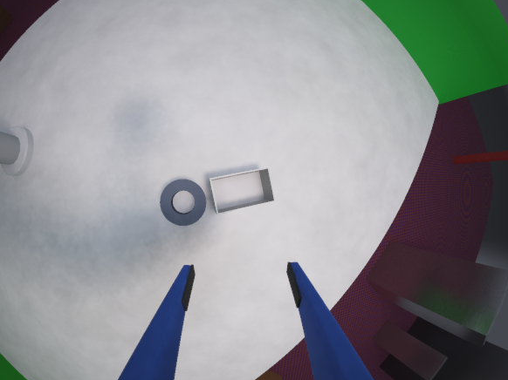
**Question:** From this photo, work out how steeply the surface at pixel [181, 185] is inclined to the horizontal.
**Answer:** 0°

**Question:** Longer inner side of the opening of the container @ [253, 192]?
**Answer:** 7.4 centimetres

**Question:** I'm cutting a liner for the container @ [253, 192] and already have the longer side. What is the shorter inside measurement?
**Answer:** 4.2 centimetres

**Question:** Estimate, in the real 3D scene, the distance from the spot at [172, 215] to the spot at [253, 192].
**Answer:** 12.1 centimetres

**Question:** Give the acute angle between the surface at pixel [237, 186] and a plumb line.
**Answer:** 90°

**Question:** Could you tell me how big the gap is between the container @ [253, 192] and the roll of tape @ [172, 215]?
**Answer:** 0.9 centimetres

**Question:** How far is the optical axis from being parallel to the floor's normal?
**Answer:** 15°

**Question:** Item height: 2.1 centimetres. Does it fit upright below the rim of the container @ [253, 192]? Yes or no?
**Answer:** yes

